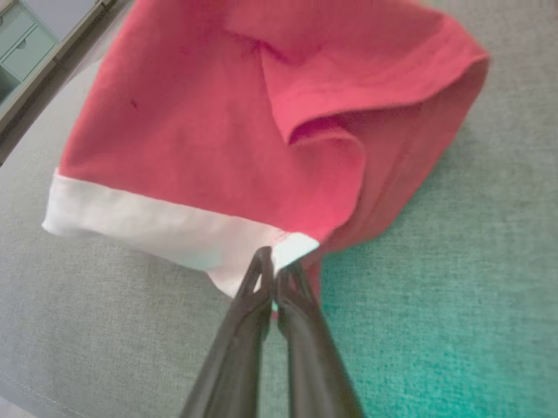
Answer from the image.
distance between the spot at pixel (547, 393) and the garment seen at (201, 134) (cm) = 13.8
distance from camera to the spot at pixel (213, 27) (cm) = 10.1
the garment seen at (201, 134) depth from viewpoint (cm) = 10.9
measured distance the spot at pixel (235, 24) to the spot at pixel (213, 27) (cm) = 0.8
the spot at pixel (479, 366) or the spot at pixel (153, 195) in front = spot at pixel (479, 366)
